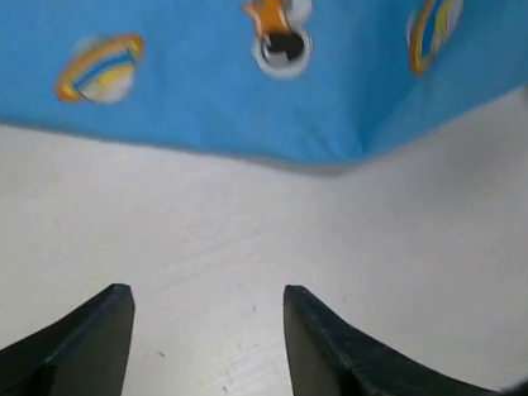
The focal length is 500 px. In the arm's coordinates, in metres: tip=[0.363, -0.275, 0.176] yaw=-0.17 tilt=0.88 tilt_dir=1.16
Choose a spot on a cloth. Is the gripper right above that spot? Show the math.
Cloth: pixel (317, 46)
Going straight down, the gripper lands at: (142, 257)
Gap right in the picture ≈ 0.112 m
Gap up in the picture ≈ 0.133 m
Picture right, in the arm's axes = (cos(yaw), sin(yaw)) = (cos(-0.17), sin(-0.17)) = (0.986, -0.169)
Picture up, in the arm's axes = (-sin(yaw), cos(yaw)) = (0.169, 0.986)
Move = gap right × picture right + gap up × picture up = 0.112 × (0.986, -0.169) + 0.133 × (0.169, 0.986) = (0.133, 0.112) m
Target = tip + move = (0.363, -0.275) + (0.133, 0.112) = (0.496, -0.163) m
Length of the move = √(0.133² + 0.112²) = 0.174 m
Lined up (within 0.02 m)? 0.174 ≥ 0.02, so no
